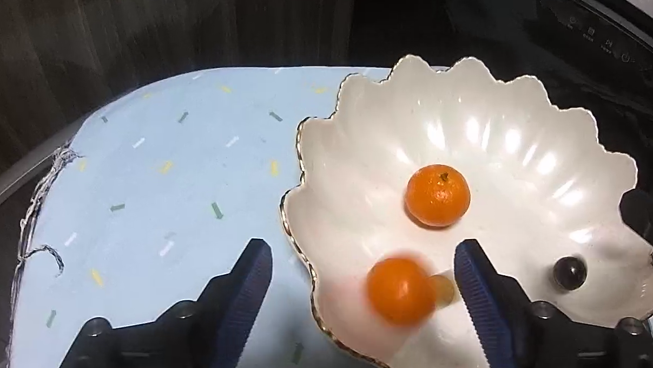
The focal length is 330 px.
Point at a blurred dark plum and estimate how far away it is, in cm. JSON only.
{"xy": [567, 272], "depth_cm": 19.6}
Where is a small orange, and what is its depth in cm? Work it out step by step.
Pixel: (436, 194)
Edges: (403, 196), (470, 196)
Size in the image = 470 - 403 = 67 px
Physical size: about 4.8 cm
Depth = focal length * physical size / size in the image = 330 * 4.8 / 67 = 23.6 cm
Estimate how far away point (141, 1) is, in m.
0.32
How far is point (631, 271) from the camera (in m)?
0.18
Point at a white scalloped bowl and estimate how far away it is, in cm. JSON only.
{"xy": [507, 136], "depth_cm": 28.4}
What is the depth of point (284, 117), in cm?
30.6
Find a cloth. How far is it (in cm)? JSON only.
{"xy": [151, 180], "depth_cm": 23.9}
